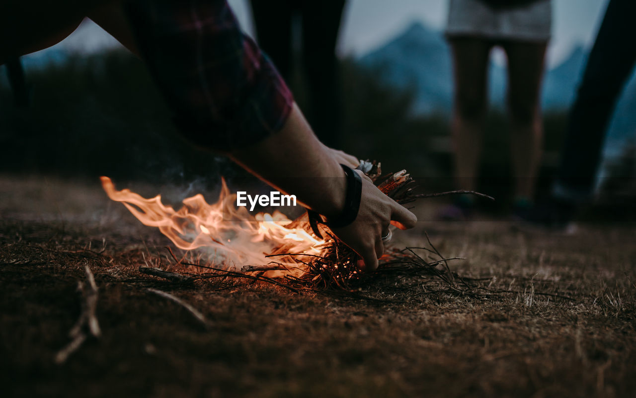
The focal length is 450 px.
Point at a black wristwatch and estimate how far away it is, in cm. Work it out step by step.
Position in the image: (348, 206)
Edge pixels: (318, 236), (361, 178)
Apparent size = sqrt((361 - 318)^2 + (236 - 178)^2) = 72 px
Real size: about 6.4 cm
Depth = focal length * real size / apparent size = 450 * 6.4 / 72 = 40.0 cm
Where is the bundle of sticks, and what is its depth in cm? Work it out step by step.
Position in the image: (345, 258)
Edge pixels: (242, 270), (486, 195)
Apparent size = sqrt((486 - 242)^2 + (270 - 195)^2) = 255 px
Real size: about 28.3 cm
Depth = focal length * real size / apparent size = 450 * 28.3 / 255 = 49.9 cm
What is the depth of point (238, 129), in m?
0.34
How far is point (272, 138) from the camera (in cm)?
34.8
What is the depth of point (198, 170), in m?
0.63
